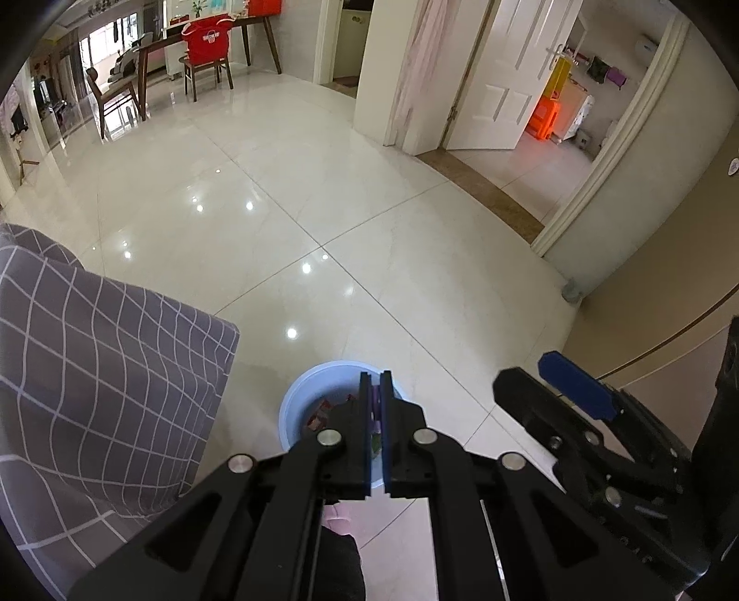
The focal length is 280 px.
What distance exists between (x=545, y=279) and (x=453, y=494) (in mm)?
1325

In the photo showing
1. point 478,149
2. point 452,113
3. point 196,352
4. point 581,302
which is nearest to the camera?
point 196,352

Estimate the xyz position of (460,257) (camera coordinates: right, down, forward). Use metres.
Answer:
(0.347, -0.199, 1.069)

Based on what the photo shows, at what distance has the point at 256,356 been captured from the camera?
74.6 cm

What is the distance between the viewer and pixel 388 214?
1.114 metres

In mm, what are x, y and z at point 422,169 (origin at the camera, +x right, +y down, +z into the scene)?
(263, -725, 1345)

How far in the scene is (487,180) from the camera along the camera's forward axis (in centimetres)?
143.5

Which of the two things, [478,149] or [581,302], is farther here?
[478,149]

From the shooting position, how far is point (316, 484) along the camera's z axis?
6.1cm

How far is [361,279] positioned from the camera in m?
0.935

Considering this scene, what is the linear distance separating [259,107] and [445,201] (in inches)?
59.87

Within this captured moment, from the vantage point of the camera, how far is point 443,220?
116.1cm

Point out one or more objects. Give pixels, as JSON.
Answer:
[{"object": "grey checked cloth", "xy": [93, 369]}, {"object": "beige wall", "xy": [669, 277]}]

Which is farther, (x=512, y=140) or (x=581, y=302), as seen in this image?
(x=512, y=140)

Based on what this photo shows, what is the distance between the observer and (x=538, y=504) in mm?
50

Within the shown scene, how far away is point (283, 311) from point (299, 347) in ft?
0.412

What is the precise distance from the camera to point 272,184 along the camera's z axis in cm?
110.7

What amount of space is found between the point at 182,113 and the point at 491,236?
2.382m
